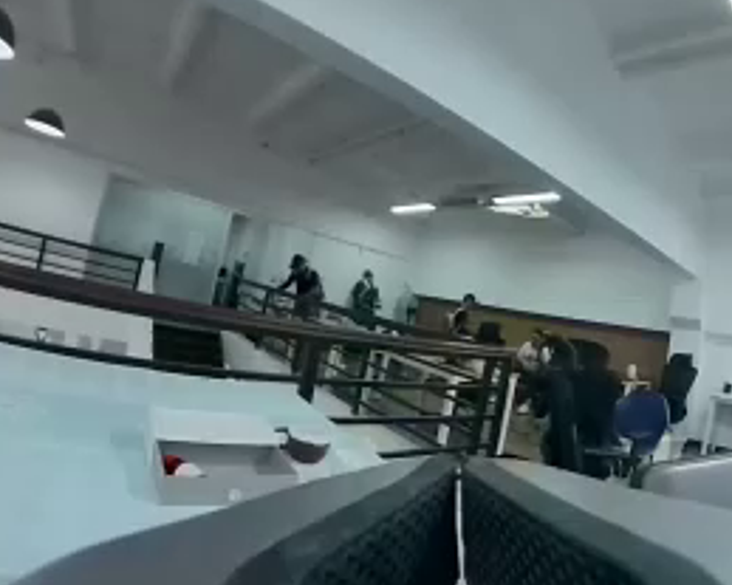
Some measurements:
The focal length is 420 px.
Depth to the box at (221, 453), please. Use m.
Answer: 0.87
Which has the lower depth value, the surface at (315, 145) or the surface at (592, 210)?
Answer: surface at (592, 210)
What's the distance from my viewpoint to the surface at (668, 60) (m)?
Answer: 2.55
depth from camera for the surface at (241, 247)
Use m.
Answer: 7.12
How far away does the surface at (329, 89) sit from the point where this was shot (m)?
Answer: 5.23
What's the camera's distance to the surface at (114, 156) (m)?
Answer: 6.03
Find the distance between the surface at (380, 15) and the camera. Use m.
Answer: 1.79
